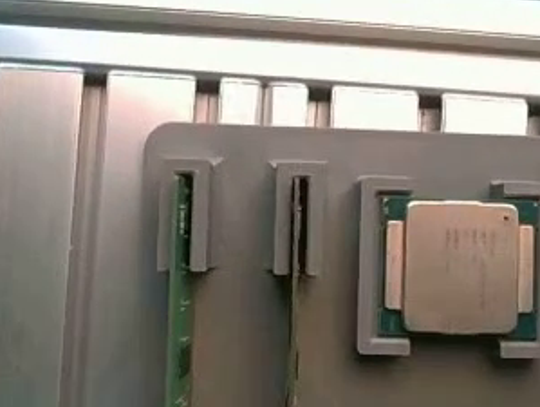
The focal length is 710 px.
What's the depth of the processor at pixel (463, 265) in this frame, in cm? 23.1
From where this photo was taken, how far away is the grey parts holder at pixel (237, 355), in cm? 24.2
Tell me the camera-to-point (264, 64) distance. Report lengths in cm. 25.5
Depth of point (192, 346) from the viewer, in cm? 24.1
